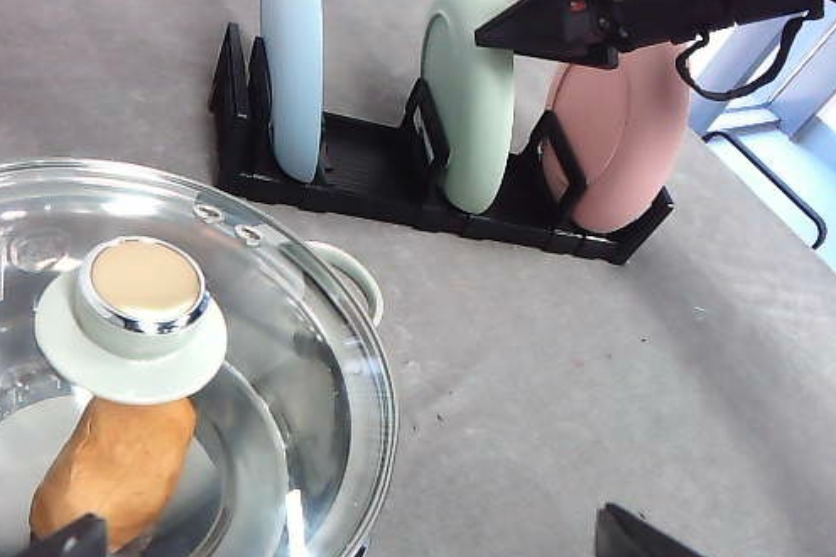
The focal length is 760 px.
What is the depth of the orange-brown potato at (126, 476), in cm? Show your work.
Real size ≈ 5.0 cm
Endpoints: (68, 441), (166, 500)
Apparent size = sqrt((166 - 68)^2 + (500 - 441)^2) = 114 px
Depth = focal length * real size / apparent size = 760 * 5.0 / 114 = 33.3 cm
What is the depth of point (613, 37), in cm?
51.1
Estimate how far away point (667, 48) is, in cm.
58.7
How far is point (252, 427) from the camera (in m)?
0.441
